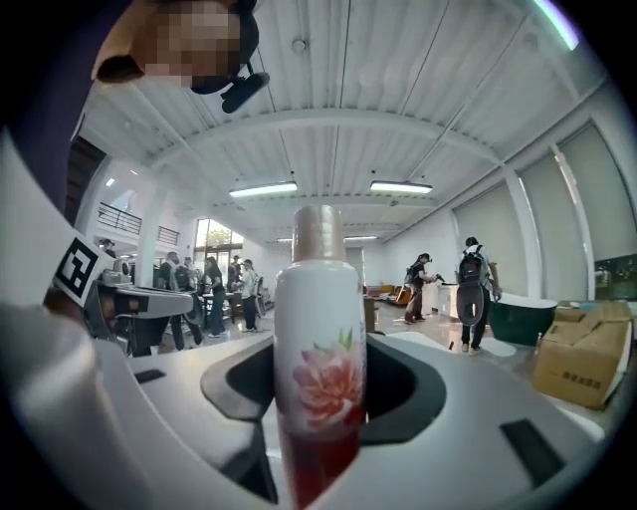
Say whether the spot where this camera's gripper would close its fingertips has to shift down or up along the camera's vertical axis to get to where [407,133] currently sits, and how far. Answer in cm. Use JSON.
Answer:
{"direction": "up", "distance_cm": 178.0}

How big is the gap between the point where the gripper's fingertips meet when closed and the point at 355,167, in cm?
286.5

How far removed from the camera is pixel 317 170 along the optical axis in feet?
8.000

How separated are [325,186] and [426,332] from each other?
355.0cm

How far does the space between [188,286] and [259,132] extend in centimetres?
233.4

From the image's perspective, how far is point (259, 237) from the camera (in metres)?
5.028

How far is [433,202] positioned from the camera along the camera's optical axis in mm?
3349

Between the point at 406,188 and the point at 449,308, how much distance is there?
268.3 centimetres

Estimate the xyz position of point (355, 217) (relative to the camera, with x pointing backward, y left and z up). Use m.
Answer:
(-4.593, -1.137, 1.258)

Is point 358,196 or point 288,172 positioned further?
point 358,196

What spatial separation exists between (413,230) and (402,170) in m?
2.904

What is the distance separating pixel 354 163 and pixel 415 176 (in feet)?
4.421

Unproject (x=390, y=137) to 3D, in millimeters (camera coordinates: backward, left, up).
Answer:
(-1696, -1007, 1701)

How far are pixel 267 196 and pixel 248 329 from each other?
307.5 centimetres

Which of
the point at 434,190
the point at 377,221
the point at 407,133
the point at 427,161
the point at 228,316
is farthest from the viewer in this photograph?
the point at 377,221

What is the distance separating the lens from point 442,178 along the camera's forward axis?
8.088ft

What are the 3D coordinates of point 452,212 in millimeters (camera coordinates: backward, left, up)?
(-3038, -3388, 1149)

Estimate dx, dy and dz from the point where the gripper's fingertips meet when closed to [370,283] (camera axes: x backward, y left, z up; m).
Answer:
(-5.531, -1.985, -0.948)

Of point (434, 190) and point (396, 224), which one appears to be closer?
point (434, 190)

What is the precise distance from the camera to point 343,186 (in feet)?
9.708

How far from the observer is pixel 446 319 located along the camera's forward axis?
109.08 inches

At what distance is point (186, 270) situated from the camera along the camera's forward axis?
1.763 meters

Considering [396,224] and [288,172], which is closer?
[288,172]

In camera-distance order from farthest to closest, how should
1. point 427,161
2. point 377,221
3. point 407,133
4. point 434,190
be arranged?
point 377,221, point 434,190, point 427,161, point 407,133

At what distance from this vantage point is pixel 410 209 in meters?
3.993

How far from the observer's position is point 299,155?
6.795 ft

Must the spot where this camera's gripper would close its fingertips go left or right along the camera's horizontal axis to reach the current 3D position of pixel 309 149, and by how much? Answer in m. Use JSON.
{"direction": "left", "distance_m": 0.152}
